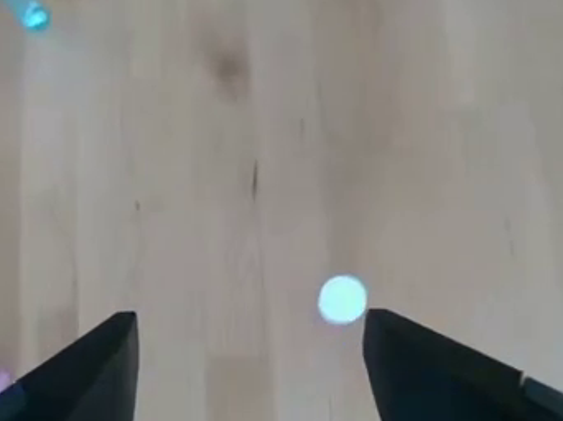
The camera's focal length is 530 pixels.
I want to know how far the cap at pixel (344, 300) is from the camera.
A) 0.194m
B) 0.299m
B)
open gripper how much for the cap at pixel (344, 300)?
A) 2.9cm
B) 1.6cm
A)
